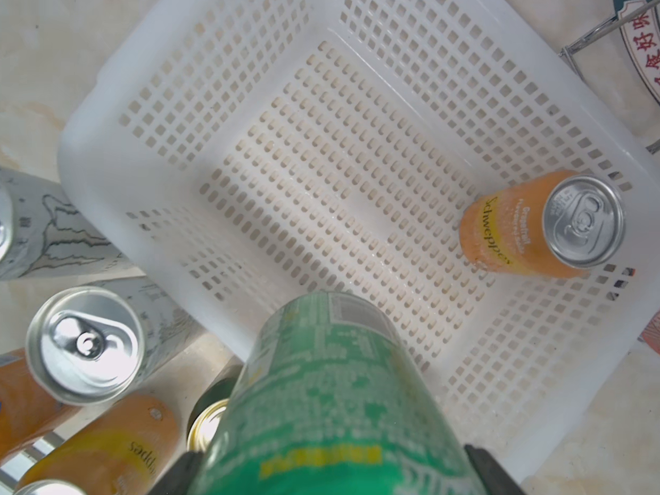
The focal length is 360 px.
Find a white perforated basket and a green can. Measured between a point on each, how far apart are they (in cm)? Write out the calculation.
White perforated basket: at (329, 89), depth ≈ 32.0 cm
Green can: at (337, 466), depth ≈ 5.8 cm
Gap across the image ≈ 16.5 cm
Depth gap = 32.0 − 5.8 = 26.2 cm
Total distance = √(gap across the image² + depth gap²) = √(16.5² + 26.2²) = 31.0 cm
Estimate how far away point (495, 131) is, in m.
0.29
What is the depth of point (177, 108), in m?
0.24
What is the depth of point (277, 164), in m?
0.32
